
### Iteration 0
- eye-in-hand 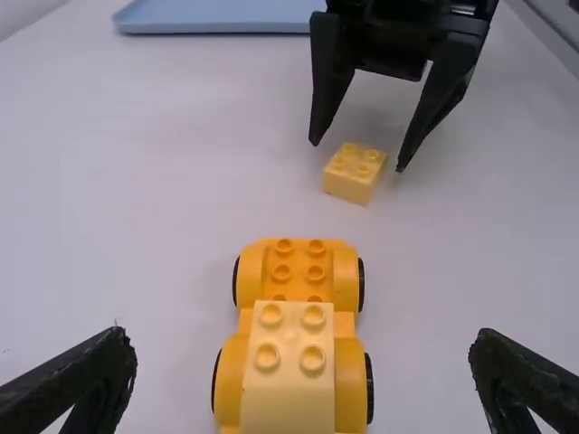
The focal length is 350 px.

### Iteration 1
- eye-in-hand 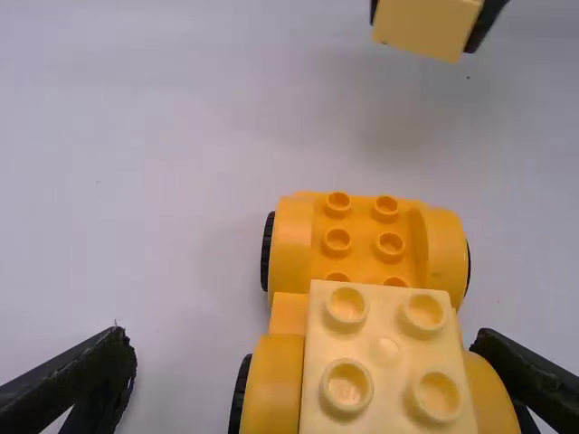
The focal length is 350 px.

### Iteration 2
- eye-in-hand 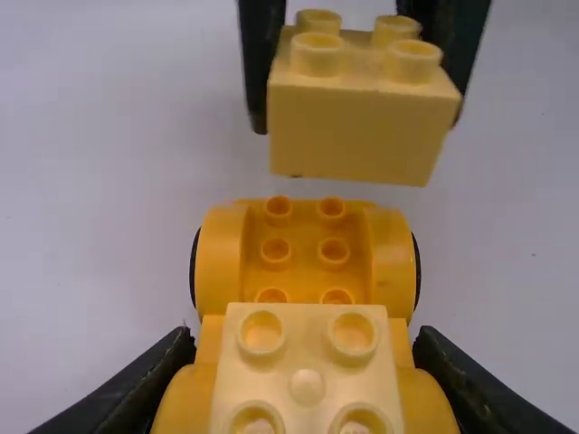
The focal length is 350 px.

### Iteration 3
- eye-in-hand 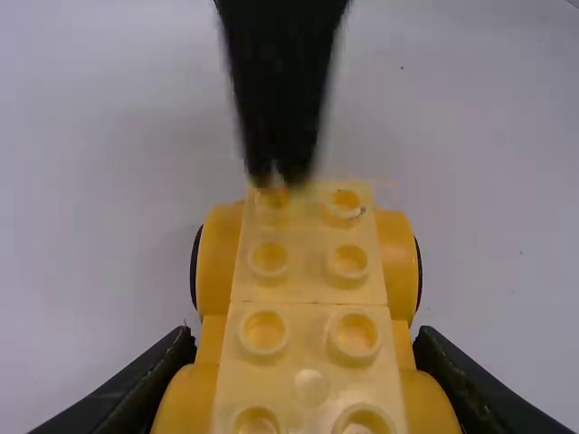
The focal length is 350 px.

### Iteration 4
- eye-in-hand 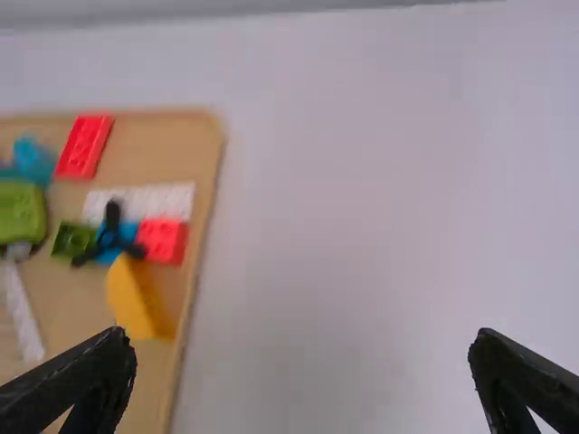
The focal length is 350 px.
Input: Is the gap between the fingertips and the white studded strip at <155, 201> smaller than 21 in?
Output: yes
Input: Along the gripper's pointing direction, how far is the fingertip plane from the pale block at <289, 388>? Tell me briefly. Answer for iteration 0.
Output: 0.5 in.
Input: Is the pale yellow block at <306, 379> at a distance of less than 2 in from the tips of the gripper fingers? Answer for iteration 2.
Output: yes
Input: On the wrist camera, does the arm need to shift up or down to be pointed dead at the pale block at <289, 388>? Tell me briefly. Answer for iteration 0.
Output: Down in the wrist-cam view.
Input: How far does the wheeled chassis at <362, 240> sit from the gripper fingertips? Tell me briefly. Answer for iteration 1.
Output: roughly 1.5 in
